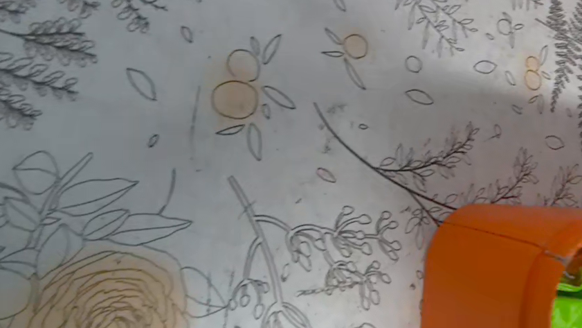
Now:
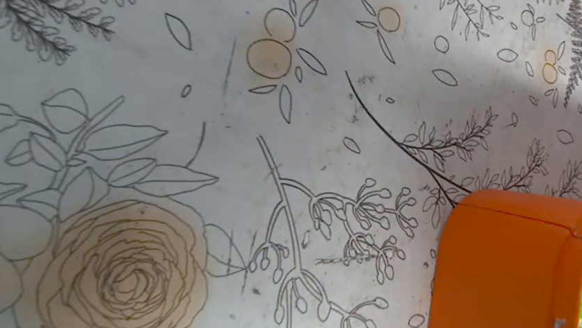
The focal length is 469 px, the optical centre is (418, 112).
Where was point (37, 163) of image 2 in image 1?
[12, 225]
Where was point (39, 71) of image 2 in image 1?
[8, 138]
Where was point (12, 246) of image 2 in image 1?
out of view
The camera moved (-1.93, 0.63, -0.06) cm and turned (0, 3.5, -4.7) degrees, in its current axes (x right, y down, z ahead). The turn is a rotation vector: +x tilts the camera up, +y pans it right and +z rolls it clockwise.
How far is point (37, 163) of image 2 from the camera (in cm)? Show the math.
Match in image 1: (12, 225)
Lens distortion: small, but non-square pixels can throw off triangulation
Depth ≈ 10.9 cm
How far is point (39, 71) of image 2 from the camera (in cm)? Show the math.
Match in image 1: (8, 138)
Lens distortion: small
Without the rotation = (8, 138) rotated by (0, -3.5, 4.7) degrees = (-46, 103)
Disparity in x = -46 - 39 = -85 px
Pixels from centre = -46 - 418 = -464 px
Depth = (focal length * move right - pixels from centre * move ahead) / disparity = (469 * (-1.93) - (-464) * (-0.06)) / (-85) = (-905.17 - 27.84) / (-85) = -933.01 / (-85) = 11.0 cm
